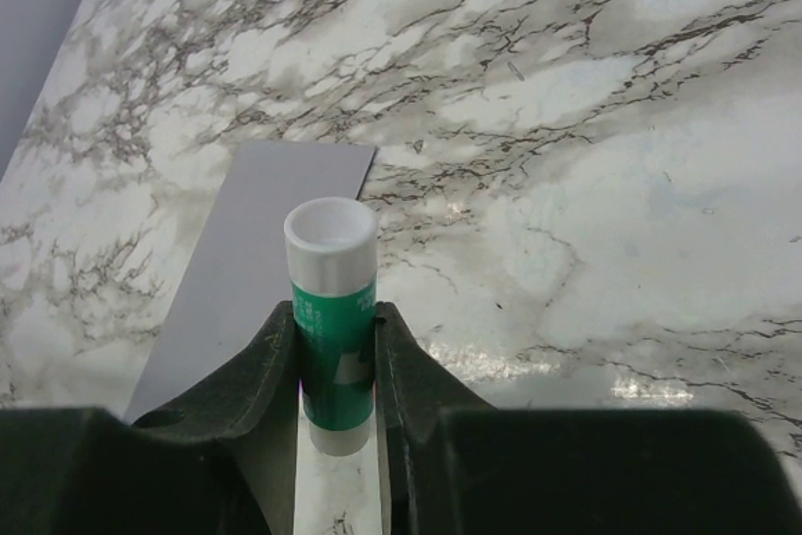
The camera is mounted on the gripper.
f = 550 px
Question: How wide does the hand have to open to take the green-and-white glue stick, in cm?
Answer: 1.7

Question: Compute the depth of the green-and-white glue stick in camera coordinates. I need it in cm.
Answer: 11.4

